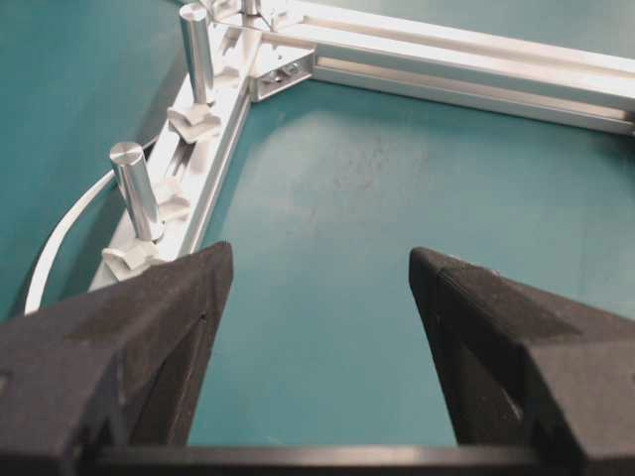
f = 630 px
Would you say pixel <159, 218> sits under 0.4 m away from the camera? yes
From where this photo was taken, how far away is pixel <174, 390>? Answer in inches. The camera is 5.1 in from pixel <174, 390>.
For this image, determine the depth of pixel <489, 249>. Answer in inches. Its depth is about 12.1 in.
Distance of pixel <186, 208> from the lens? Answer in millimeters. The camera is 277 mm from pixel <186, 208>.
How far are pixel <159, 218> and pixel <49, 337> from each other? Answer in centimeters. approx 16.9 cm
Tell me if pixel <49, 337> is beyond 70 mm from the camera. yes
